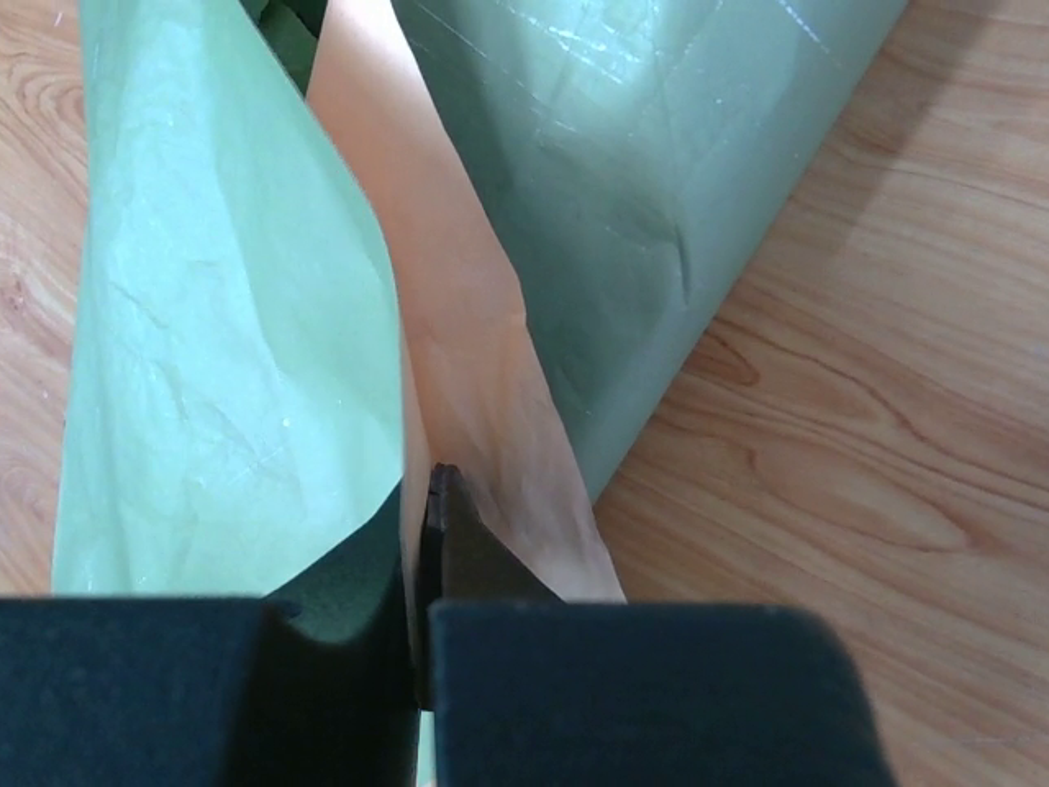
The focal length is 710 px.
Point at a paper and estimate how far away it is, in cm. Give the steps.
Pixel: (492, 422)
Edge pixels: (403, 324), (518, 285)
Span in pixels = √((518 − 403)² + (324 − 285)²) = 121 px
Actual span ≈ 2.6 cm
Depth = focal length × actual span ÷ span in pixels = 710 × 2.6 ÷ 121 = 15.3 cm
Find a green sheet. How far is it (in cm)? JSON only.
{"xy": [636, 110], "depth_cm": 14.8}
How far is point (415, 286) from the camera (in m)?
0.154
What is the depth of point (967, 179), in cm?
13.5
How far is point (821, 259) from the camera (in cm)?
15.0
